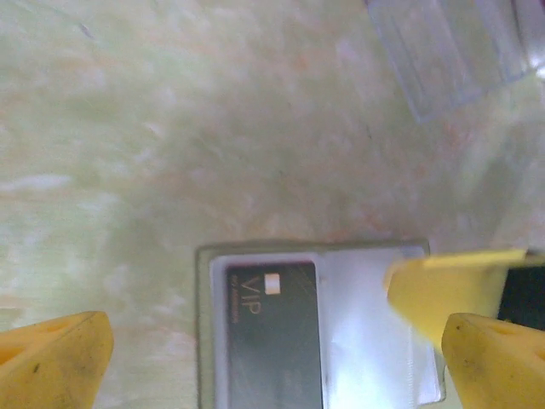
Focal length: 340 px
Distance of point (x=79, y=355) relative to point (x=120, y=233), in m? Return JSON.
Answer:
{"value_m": 0.103}
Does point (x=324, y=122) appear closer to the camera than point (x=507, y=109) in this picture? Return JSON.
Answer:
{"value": true}
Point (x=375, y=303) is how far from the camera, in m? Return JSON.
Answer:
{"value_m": 0.216}
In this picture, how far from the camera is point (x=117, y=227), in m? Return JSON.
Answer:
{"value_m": 0.176}
